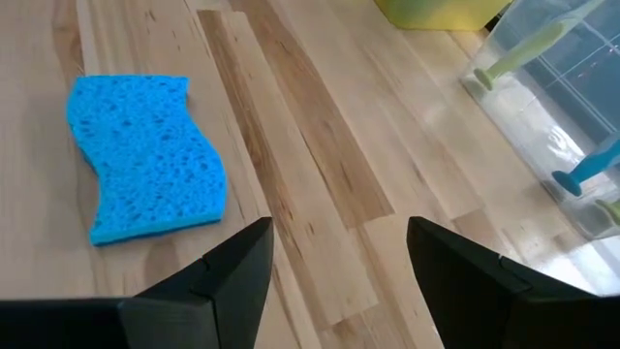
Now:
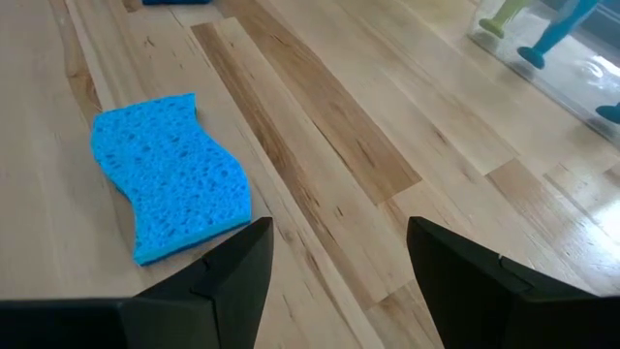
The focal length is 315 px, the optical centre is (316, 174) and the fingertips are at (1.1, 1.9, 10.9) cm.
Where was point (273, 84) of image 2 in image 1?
[269, 89]
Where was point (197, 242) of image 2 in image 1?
[160, 232]
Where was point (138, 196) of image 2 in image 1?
[107, 171]
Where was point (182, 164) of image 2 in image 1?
[162, 147]
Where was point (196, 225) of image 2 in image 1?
[164, 214]
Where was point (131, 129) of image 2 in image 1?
[114, 99]
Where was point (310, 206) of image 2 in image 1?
[283, 218]
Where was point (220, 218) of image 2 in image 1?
[190, 212]
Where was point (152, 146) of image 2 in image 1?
[133, 122]
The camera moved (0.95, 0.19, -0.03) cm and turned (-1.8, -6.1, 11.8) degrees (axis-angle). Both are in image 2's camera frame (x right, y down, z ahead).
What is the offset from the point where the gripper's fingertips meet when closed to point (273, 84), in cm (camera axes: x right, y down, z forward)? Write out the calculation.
Same point in image 1: (269, 89)
Lens distortion: small
Without the rotation = (269, 89) rotated by (1.8, 6.1, -11.8) degrees = (285, 88)
Parallax in x = 285 - 273 = 12 px
Pixels from centre = 285 - 316 = -31 px
Depth = (focal length * move right - pixels from centre * move ahead) / parallax = (315 * 0.95 - (-31) * (-0.03)) / 12 = (299.25 - 0.93) / 12 = 298.32 / 12 = 24.9 cm
Right of the camera = (x - centre x) * depth / focal length = (273 - 316) * 24.9 / 315 = -3.4 cm
Down from the camera = (y - centre y) * depth / focal length = (84 - 174) * 24.9 / 315 = -7.1 cm
From the fingertips = (right, down, depth) - fingertips = (-3.4, -7.1, 24.9) - (1.1, 1.9, 10.9) = (-4.5, -9.0, 14.0) cm
Would the fingertips close on that exact spot? no
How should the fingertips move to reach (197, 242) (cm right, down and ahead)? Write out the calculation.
Same point in image 1: (160, 232)
Lens distortion: small
Without the rotation = (160, 232) rotated by (1.8, 6.1, -11.8) degrees = (214, 245)
Parallax in x = 214 - 197 = 17 px
Pixels from centre = 214 - 316 = -102 px
Depth = (focal length * move right - pixels from centre * move ahead) / parallax = (315 * 0.95 - (-102) * (-0.03)) / 17 = (299.25 - 3.06) / 17 = 296.19 / 17 = 17.4 cm
Right of the camera = (x - centre x) * depth / focal length = (197 - 316) * 17.4 / 315 = -6.6 cm
Down from the camera = (y - centre y) * depth / focal length = (242 - 174) * 17.4 / 315 = 3.8 cm
From the fingertips = (right, down, depth) - fingertips = (-6.6, 3.8, 17.4) - (1.1, 1.9, 10.9) = (-7.7, 1.9, 6.5) cm
Would the fingertips close on that exact spot? no
